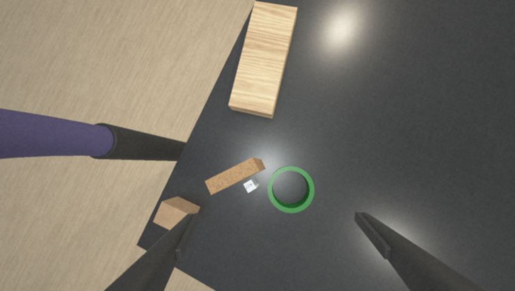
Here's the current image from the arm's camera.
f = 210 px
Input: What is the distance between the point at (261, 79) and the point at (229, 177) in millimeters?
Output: 247 millimeters
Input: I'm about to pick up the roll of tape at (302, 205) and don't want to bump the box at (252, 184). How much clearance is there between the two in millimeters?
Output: 21 millimeters
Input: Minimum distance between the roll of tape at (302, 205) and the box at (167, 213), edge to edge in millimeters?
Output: 165 millimeters
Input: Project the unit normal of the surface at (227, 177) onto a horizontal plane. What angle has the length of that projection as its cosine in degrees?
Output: 90°
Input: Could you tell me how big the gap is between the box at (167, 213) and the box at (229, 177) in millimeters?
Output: 96 millimeters
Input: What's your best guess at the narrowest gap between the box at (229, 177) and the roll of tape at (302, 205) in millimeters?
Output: 20 millimeters
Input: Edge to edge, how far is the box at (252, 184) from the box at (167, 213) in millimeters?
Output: 128 millimeters
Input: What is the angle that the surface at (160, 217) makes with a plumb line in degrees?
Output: 90°
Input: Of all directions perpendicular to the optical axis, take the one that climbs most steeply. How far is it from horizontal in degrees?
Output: 8°
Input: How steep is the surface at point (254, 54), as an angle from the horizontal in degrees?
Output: 0°
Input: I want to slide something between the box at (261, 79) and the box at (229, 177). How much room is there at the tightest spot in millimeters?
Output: 100 millimeters
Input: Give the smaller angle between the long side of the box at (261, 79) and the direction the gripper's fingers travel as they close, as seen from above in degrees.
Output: 76°
